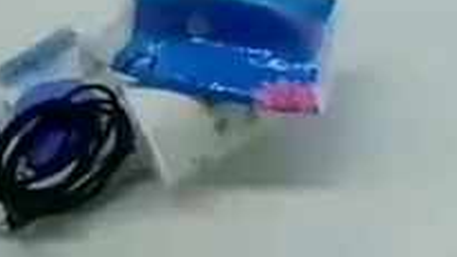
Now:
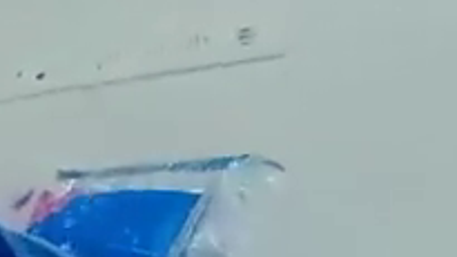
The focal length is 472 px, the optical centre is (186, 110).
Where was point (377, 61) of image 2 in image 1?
out of view
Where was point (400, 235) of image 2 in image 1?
out of view
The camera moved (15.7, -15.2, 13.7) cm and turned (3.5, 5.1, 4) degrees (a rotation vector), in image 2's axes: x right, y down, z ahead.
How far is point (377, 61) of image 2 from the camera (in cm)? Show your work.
Match in image 1: out of view, so can't triangulate
Depth ≈ 31.3 cm
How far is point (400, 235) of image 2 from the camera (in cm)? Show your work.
Match in image 1: out of view, so can't triangulate
Depth ≈ 21.1 cm
